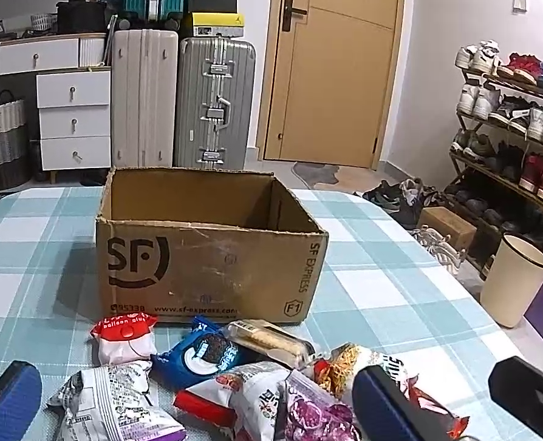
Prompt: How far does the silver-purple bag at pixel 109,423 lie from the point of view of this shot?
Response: 0.190m

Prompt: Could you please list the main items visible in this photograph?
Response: The visible items include a cardboard box, several snack packages, two suitcases, a white set of drawers, a door, a shoe rack with shoes and a cream bin.

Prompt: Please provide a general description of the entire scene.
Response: An open box stands on a light blue and white checked surface, with a number of packaged snacks lying in front of it. Behind it are two upright suitcases, a white set of drawers and a closed door. Shoes are stored on a rack at the right, and dark parts of what appears to be the gripper are visible along the lower edges.

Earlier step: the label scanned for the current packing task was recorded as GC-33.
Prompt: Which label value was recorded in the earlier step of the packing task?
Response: The recorded label value was GC-33.

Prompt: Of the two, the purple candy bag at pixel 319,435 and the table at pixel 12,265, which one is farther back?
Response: the table

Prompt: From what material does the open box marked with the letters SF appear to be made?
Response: The box appears to be made of cardboard.

